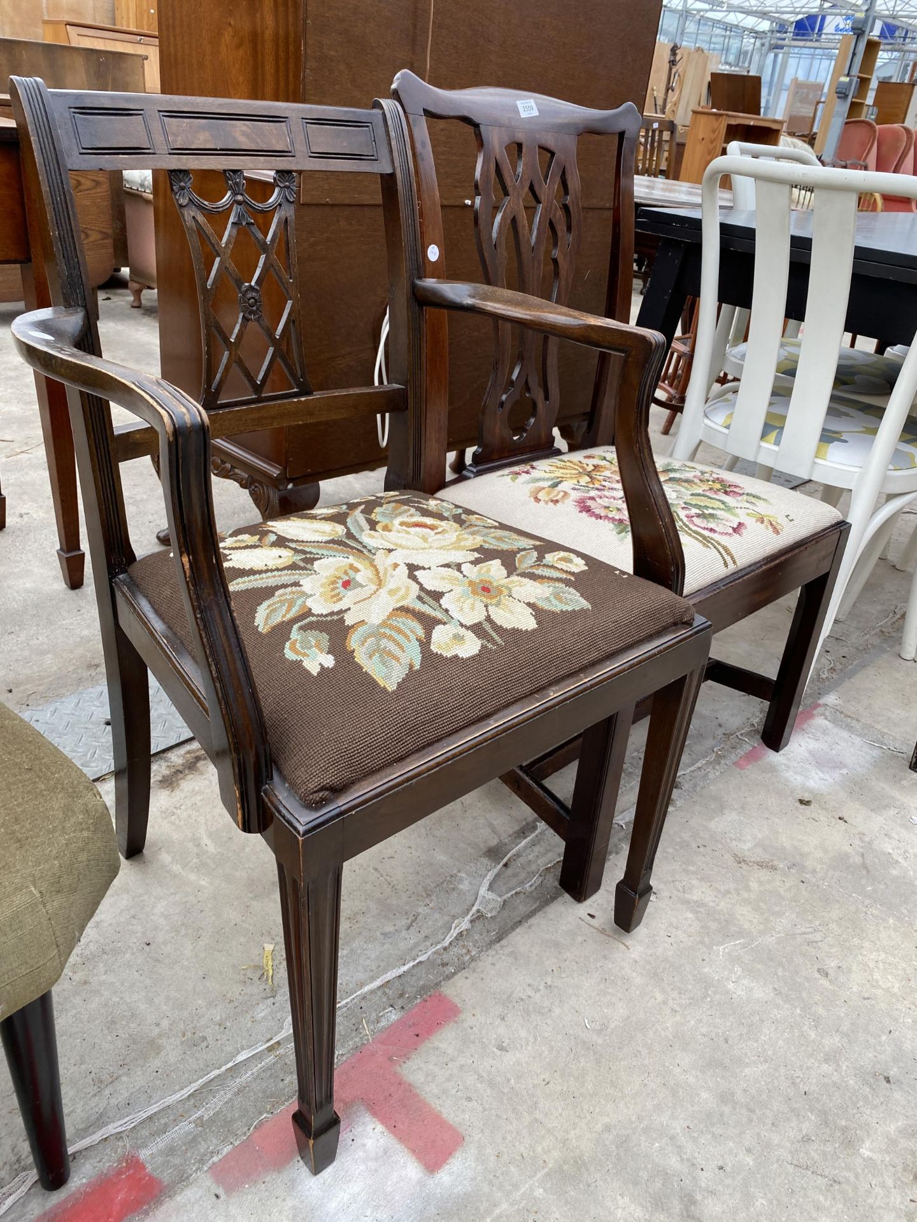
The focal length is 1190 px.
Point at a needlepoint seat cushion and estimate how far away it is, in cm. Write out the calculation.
Position in the image: (407, 625)
Opposite edges: (183, 639), (686, 605)
Apparent size = sqrt((686 - 183)^2 + (639 - 605)^2) = 504 px
Actual size ≈ 52.6 cm
Distance from the camera = focal length * actual size / apparent size = 1190 * 52.6 / 504 = 124.2 cm
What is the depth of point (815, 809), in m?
1.885
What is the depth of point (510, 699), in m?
1.185
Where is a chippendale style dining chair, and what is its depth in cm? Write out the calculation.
Position in the image: (341, 590)
Opposite edges: (128, 99), (627, 928)
Apparent size = sqrt((627 - 128)^2 + (928 - 99)^2) = 968 px
Actual size ≈ 102.0 cm
Distance from the camera = focal length * actual size / apparent size = 1190 * 102.0 / 968 = 125.4 cm
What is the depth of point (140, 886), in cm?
160.0
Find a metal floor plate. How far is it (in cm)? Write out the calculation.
Position in the image: (95, 727)
Opposite edges: (26, 720), (184, 725)
Apparent size = sqrt((184 - 26)^2 + (725 - 720)^2) = 158 px
Actual size ≈ 25.3 cm
Distance from the camera = focal length * actual size / apparent size = 1190 * 25.3 / 158 = 190.6 cm
